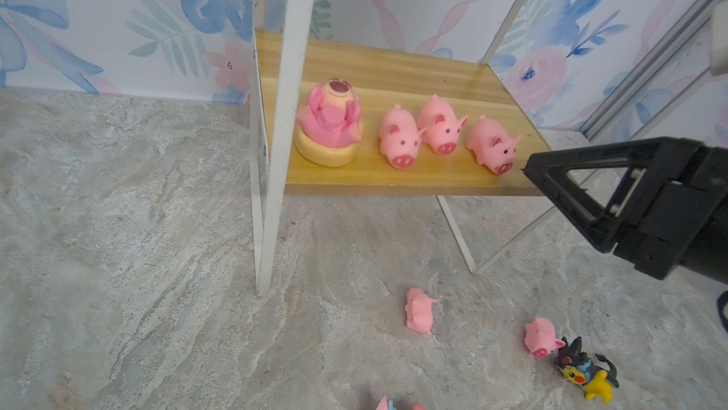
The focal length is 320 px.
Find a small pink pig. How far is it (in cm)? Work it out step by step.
Pixel: (436, 120)
Edges: (420, 111), (458, 140)
Size in pixels = √((458 − 420)² + (140 − 111)²) = 48 px
Real size ≈ 4.1 cm
Distance = focal length × real size / size in pixels = 320 × 4.1 / 48 = 27.3 cm
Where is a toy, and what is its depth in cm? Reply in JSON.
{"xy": [586, 374], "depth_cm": 35.0}
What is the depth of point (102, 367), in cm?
28.1
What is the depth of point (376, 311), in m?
0.369
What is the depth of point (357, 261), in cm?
40.0
